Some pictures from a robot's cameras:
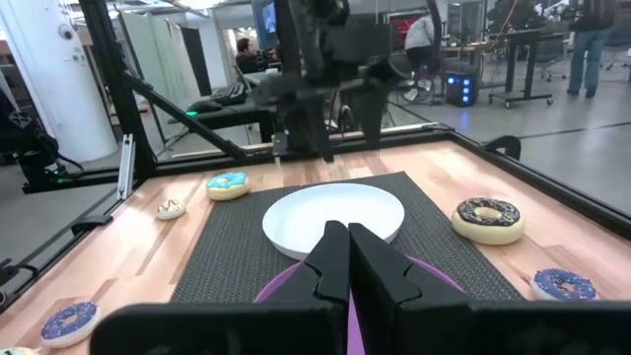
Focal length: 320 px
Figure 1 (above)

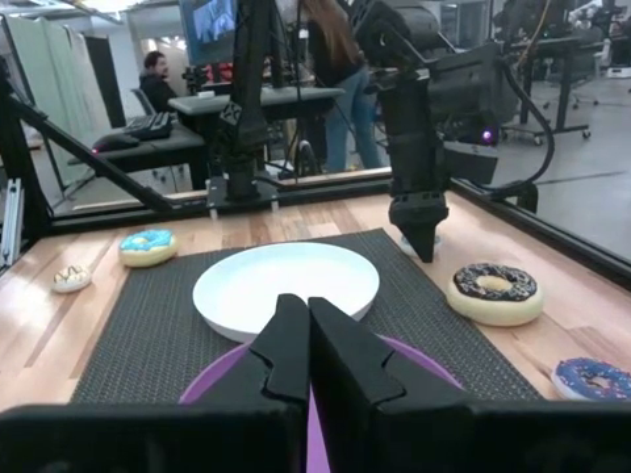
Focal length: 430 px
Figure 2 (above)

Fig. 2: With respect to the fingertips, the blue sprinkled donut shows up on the right side of the frame.
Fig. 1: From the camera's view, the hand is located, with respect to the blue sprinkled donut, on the right.
